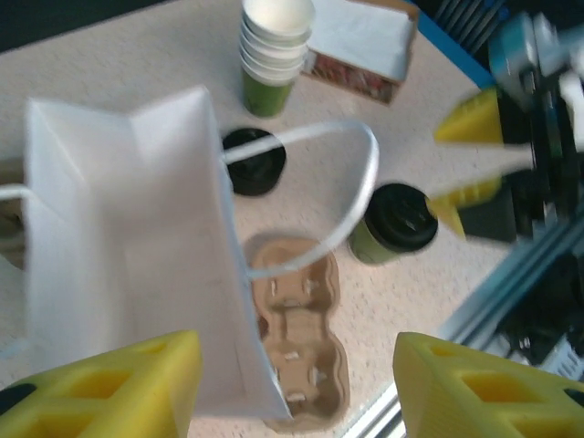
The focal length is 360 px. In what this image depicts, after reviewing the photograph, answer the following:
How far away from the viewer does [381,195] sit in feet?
1.329

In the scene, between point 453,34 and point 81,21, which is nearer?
point 81,21

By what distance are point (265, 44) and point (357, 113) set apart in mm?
241

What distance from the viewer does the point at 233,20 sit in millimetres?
642

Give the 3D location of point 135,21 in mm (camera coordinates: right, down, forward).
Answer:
(-267, -336, 599)

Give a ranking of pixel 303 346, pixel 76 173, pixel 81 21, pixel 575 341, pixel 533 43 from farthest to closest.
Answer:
1. pixel 81 21
2. pixel 575 341
3. pixel 303 346
4. pixel 76 173
5. pixel 533 43

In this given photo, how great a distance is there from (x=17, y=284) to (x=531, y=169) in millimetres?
518

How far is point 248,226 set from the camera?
1.601 feet

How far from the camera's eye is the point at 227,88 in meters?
0.577

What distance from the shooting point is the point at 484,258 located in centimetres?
53.4

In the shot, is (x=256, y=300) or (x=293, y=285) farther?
(x=293, y=285)

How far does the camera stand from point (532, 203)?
9.38 inches

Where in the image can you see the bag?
(128, 255)

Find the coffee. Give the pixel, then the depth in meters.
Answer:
(398, 216), 0.395 meters

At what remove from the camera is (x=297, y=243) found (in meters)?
0.451

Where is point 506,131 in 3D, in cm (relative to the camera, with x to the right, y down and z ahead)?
(18.6, -7.5, 30.5)

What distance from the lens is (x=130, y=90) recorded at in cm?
54.1

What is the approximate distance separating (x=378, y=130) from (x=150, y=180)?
430 millimetres

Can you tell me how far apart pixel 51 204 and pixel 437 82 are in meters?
0.677
